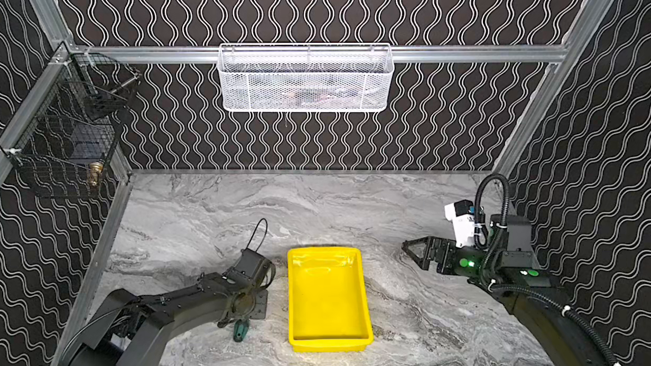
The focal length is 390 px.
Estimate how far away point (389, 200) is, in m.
1.169
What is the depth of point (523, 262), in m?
0.649
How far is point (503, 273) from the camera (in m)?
0.624
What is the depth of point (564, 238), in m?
0.971
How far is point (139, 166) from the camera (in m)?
1.267
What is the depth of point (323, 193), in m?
1.181
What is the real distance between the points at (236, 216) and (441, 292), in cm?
58.0
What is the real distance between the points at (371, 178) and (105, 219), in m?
0.812
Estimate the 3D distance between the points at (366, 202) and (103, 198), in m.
0.778
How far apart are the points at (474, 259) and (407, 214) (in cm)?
42.6
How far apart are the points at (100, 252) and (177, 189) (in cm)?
27.9
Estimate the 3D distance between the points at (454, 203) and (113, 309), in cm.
62.3
